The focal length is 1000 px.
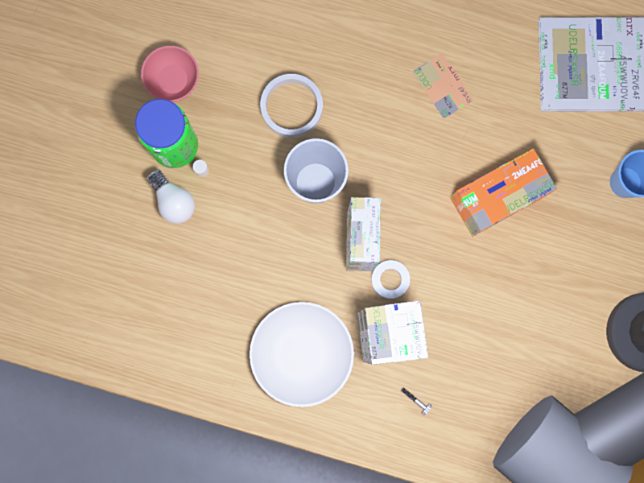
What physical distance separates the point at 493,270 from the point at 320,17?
18.06 inches

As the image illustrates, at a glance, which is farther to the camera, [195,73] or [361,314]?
[195,73]

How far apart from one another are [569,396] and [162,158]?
2.222 feet

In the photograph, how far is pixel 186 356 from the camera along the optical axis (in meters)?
1.452

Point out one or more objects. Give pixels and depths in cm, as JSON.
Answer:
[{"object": "cap", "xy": [200, 168], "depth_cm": 144.9}, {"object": "card", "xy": [443, 85], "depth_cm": 149.8}, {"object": "cup", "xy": [315, 171], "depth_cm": 147.9}, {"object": "bowl", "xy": [301, 354], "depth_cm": 145.0}]

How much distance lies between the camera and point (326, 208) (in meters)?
1.477

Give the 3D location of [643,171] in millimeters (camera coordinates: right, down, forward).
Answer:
(471, -103, 1464)

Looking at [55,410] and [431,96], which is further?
[55,410]

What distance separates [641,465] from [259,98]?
75.7 centimetres

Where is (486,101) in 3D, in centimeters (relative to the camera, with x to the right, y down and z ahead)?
(24.6, -21.0, 149.7)

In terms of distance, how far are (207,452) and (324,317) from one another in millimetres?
923

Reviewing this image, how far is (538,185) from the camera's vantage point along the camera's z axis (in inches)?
55.42

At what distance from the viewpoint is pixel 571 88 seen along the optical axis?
1489 mm

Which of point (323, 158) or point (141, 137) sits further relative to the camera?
point (323, 158)

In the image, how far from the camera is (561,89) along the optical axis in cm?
148.8

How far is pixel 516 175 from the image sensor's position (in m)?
1.409

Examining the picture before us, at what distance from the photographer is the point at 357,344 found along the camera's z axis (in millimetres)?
1456

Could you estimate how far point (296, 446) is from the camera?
1.440 meters
